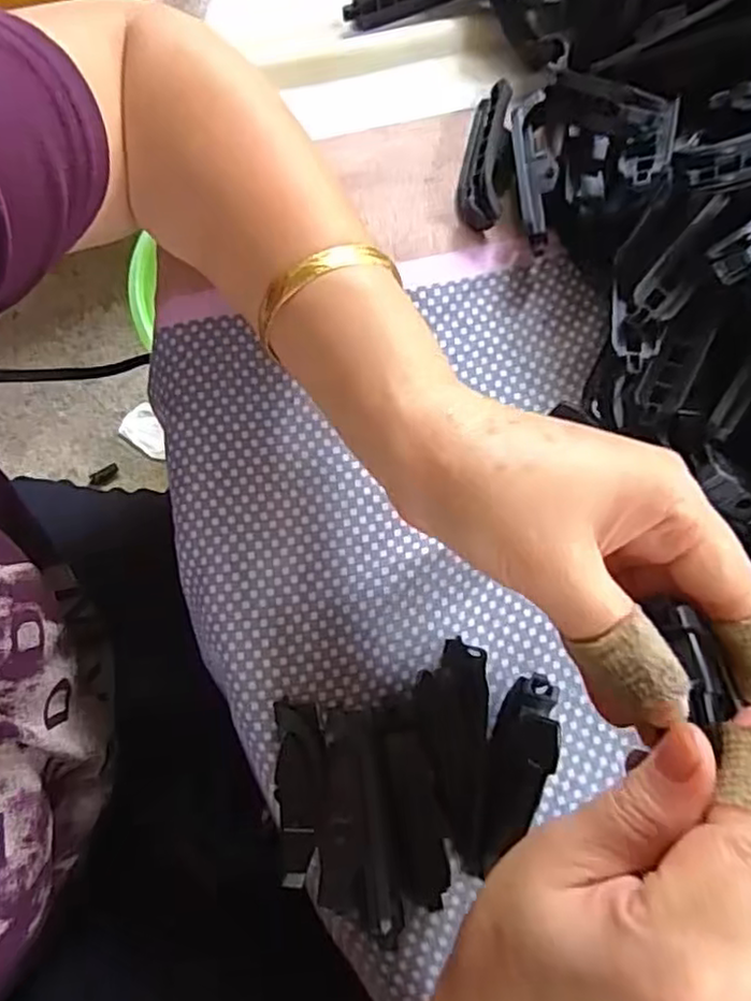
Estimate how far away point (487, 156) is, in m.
0.31
